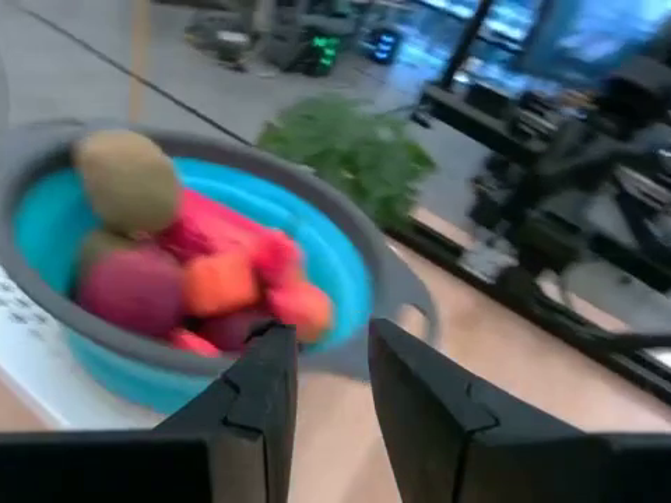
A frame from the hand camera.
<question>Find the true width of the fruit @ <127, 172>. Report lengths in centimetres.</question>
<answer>4.6 cm</answer>
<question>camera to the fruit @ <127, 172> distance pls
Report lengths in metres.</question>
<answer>0.223 m</answer>
